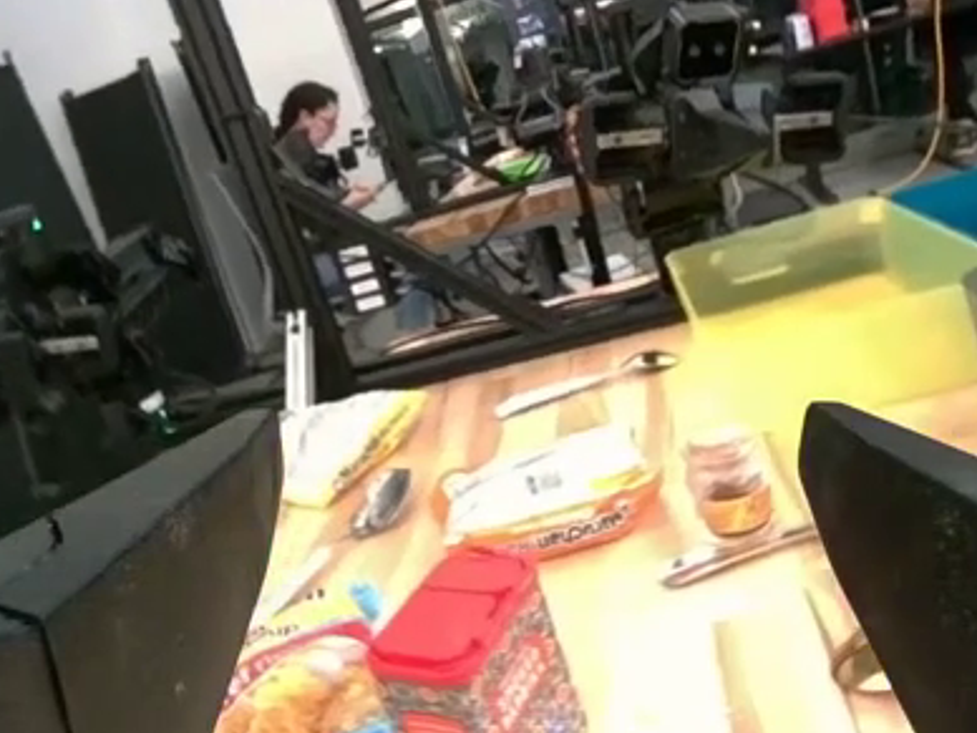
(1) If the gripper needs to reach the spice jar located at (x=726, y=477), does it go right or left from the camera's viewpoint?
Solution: right
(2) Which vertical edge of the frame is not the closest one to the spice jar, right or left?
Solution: left
